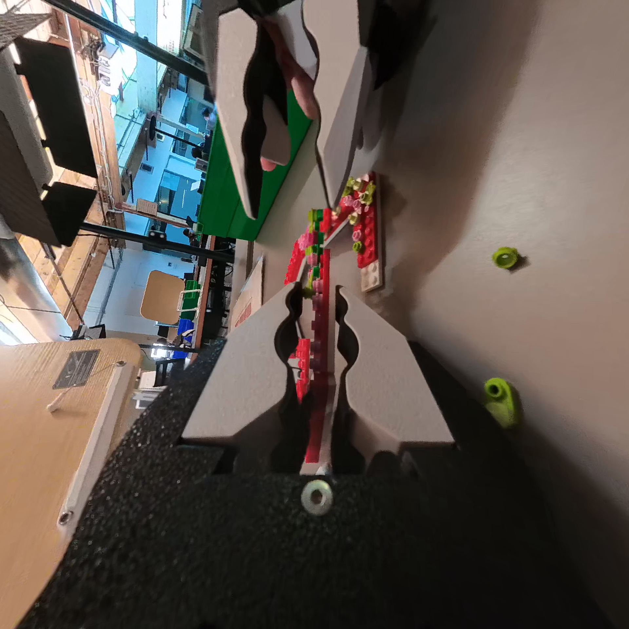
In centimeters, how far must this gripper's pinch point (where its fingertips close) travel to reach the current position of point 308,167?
21.8

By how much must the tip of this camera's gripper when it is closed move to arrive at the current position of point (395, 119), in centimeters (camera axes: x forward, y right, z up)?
(1.9, 5.3, 11.2)

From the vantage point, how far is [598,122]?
0.262 ft

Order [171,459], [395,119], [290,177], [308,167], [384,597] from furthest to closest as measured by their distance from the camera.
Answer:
[290,177], [308,167], [395,119], [171,459], [384,597]

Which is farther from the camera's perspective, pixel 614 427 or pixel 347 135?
pixel 347 135

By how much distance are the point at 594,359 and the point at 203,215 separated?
1.547ft

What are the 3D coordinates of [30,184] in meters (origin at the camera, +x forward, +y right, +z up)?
(0.389, -0.419, 0.191)

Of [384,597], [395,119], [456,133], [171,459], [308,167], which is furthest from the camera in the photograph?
[308,167]

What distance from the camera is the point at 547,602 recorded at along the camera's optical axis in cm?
3.9

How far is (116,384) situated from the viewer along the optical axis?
370mm

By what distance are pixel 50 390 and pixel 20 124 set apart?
0.465 metres

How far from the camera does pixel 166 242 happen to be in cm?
63.7

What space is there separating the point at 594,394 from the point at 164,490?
109mm

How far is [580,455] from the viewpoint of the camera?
0.237ft

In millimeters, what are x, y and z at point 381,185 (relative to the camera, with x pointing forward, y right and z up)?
(174, 44, 85)

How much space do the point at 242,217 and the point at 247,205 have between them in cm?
32.4

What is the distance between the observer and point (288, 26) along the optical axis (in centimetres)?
14.5

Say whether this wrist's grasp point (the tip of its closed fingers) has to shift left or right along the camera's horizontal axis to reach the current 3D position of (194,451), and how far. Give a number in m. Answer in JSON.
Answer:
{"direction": "left", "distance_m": 0.028}

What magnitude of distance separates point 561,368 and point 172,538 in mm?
106

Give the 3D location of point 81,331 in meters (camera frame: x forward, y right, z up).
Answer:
(1.378, -1.217, -0.086)

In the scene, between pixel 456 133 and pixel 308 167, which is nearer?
pixel 456 133

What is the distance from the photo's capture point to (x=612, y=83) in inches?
3.11

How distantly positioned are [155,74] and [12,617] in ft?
23.527

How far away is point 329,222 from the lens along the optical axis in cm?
19.8

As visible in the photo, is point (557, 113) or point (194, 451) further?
point (557, 113)

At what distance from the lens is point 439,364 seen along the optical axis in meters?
0.085

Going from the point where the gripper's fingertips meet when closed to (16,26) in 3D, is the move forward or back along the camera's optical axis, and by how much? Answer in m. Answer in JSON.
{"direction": "forward", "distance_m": 0.189}
